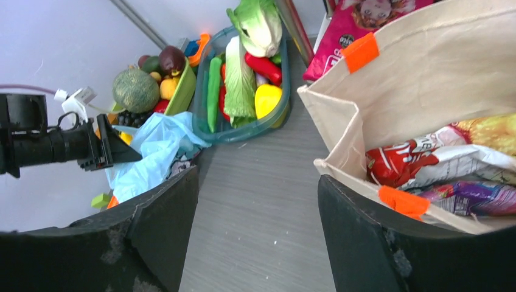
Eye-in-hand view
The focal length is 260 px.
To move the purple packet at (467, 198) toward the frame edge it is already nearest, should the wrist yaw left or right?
left
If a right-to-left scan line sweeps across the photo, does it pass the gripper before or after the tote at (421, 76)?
after
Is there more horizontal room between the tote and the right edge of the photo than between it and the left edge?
no
